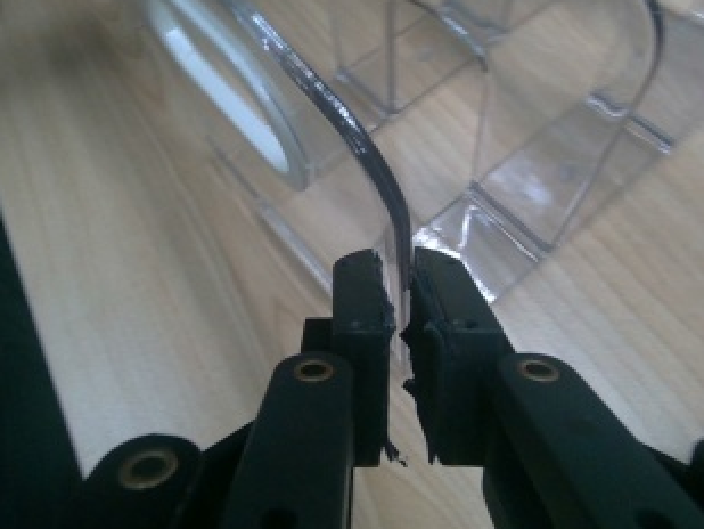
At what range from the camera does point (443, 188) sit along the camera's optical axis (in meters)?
0.229

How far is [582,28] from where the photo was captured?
25.9cm

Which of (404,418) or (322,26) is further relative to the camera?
(322,26)

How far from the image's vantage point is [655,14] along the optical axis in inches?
10.06

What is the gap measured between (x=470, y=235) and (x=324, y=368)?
157 mm

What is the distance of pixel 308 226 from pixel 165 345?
0.267 feet

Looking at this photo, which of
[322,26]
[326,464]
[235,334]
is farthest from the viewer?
[322,26]

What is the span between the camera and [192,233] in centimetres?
23.4

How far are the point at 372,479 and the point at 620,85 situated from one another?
0.217 m

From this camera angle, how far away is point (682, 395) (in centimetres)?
18.4

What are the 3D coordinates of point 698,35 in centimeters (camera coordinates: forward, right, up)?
(24.9, 17.6, 11.6)

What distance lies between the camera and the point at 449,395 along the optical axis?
79 mm

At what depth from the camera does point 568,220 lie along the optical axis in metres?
0.216

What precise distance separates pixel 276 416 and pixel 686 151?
0.782 feet

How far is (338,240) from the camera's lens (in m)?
0.224

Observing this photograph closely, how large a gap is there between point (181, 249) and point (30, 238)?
0.080 m

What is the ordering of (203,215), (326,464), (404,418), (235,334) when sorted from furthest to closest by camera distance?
(203,215) > (235,334) > (404,418) > (326,464)

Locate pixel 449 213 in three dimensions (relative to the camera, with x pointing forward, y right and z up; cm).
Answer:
(22.4, 4.4, 2.3)

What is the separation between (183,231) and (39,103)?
0.132m

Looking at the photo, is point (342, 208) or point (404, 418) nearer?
point (404, 418)

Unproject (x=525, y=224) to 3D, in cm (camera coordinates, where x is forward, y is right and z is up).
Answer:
(21.8, 7.6, 1.8)

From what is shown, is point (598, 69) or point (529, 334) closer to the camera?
point (529, 334)

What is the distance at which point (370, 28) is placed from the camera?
275mm
